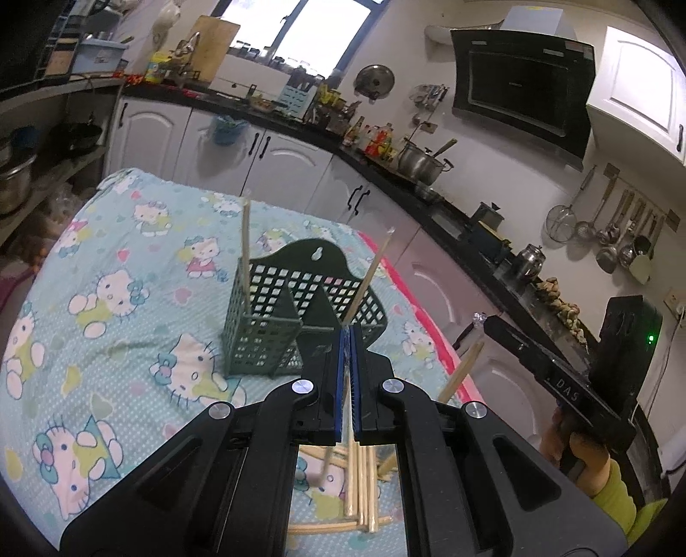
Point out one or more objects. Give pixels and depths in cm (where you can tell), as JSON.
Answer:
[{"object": "light blue cartoon-cat cloth", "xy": [129, 300], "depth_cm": 26.3}, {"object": "chopstick", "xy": [351, 462], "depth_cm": 23.9}, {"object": "dark green mesh utensil basket", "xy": [273, 329]}]

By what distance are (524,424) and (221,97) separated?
193.9 centimetres

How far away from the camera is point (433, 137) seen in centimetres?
150.3

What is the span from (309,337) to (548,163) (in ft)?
4.261

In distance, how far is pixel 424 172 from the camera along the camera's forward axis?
1179mm

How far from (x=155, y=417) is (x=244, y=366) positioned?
4.79 inches

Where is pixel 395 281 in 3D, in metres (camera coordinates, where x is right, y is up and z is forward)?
(0.137, -0.021, 0.683)

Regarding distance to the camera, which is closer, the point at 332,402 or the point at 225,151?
the point at 332,402

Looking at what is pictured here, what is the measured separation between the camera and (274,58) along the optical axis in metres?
1.333

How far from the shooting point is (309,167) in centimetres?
137.5

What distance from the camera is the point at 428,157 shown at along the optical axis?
1.131 m

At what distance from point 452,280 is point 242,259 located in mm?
620

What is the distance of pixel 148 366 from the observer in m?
0.218

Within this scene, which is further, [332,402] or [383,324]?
[383,324]

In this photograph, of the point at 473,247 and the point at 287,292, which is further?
the point at 473,247

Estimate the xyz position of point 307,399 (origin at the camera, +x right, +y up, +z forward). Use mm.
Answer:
(-11, -38, 73)

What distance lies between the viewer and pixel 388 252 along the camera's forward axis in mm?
925

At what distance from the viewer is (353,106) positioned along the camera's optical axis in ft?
5.428
